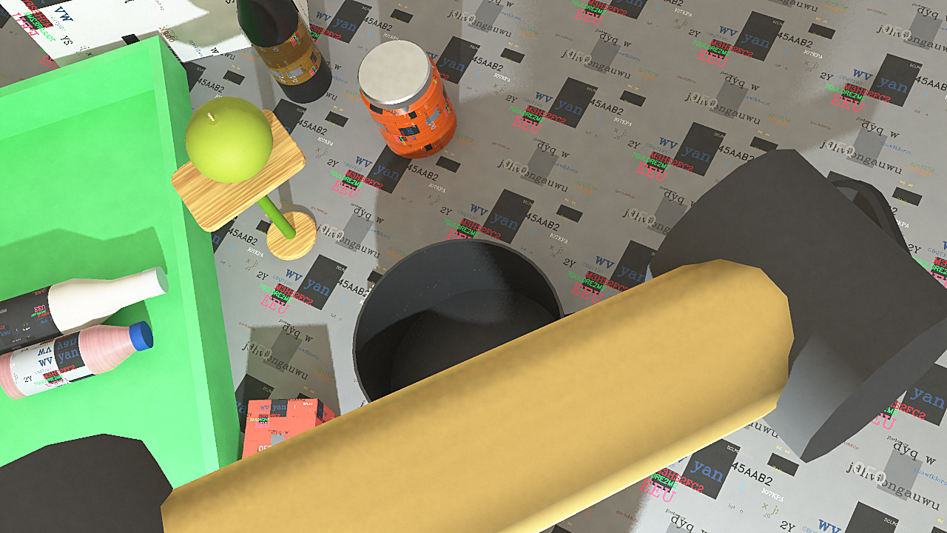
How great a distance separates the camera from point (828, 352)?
51.8 cm

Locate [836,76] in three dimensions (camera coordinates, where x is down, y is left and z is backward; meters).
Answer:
(-0.199, -0.380, -1.228)

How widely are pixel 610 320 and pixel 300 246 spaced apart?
795 mm

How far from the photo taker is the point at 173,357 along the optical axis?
1.254m

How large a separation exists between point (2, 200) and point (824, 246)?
43.88 inches

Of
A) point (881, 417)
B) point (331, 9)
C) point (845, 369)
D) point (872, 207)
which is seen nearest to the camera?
point (845, 369)

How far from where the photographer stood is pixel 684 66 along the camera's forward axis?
4.167ft

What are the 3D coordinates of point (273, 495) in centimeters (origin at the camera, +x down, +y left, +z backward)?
(8.7, 7.6, -44.7)

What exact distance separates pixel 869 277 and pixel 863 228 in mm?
32

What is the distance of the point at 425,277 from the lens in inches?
45.64

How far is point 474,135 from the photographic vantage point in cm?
129.1

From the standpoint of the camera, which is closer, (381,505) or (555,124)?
(381,505)

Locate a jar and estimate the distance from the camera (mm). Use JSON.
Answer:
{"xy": [407, 98], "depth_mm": 1187}

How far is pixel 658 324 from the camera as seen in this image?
0.514 metres

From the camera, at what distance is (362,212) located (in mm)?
1280

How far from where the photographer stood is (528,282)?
3.769 feet

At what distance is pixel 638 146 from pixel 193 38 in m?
0.538

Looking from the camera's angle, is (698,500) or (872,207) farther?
(698,500)
